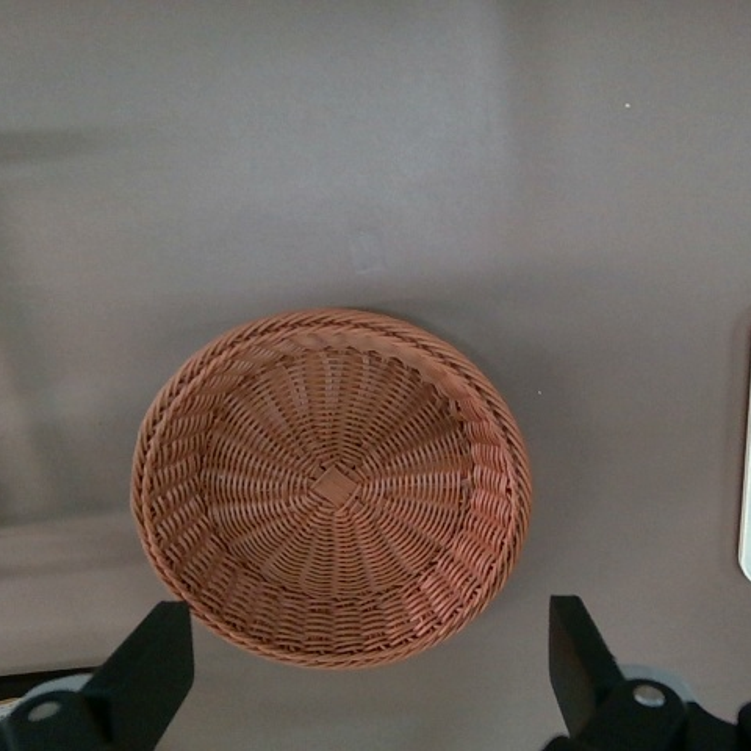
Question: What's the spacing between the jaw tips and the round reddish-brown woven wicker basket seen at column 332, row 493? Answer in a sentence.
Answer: The straight-line distance between the gripper tips and the round reddish-brown woven wicker basket is 34 cm.

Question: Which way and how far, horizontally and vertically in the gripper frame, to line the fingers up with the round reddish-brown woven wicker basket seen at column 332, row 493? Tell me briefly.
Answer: Go 5 cm left and 9 cm down.

